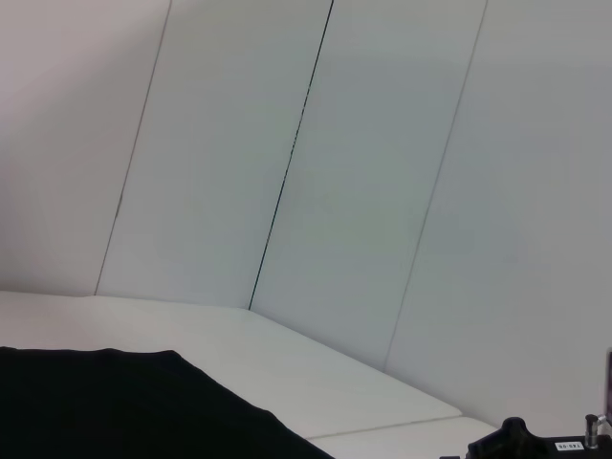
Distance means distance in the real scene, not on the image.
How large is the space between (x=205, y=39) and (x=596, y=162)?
28.40 inches

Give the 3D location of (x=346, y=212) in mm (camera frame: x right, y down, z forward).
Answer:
(98, -43, 1207)

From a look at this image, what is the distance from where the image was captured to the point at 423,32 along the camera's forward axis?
115.9 centimetres

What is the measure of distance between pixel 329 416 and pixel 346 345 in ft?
1.282

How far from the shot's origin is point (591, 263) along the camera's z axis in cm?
90.8

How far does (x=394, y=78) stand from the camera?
3.883 feet

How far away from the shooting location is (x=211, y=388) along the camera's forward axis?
2.412ft

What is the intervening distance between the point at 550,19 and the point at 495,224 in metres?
0.364

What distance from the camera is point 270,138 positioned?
127.1 cm

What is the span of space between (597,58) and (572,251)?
318mm

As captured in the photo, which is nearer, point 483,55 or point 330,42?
point 483,55

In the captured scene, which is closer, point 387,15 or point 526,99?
point 526,99

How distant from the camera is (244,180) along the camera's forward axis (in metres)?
1.245

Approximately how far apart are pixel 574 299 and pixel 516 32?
48.0 cm

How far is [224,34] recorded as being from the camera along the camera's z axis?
1141 millimetres

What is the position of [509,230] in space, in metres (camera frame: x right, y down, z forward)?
(0.356, -0.004, 0.996)

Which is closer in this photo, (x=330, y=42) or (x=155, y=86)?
(x=155, y=86)

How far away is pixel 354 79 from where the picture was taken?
48.94 inches

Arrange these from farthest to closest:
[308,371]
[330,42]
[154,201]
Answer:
[330,42] > [154,201] > [308,371]

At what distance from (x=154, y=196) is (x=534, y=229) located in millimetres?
680

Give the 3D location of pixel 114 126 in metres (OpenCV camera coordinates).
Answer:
(-0.325, -0.187, 1.028)

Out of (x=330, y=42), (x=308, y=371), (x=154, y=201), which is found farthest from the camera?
(x=330, y=42)

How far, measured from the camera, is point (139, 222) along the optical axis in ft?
3.602
